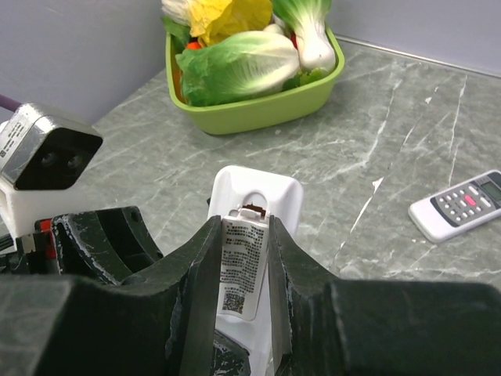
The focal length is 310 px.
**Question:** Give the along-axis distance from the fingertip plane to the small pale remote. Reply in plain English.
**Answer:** Approximately 5.1 inches.

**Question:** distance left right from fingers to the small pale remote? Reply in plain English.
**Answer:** That's 9.1 inches to the right.

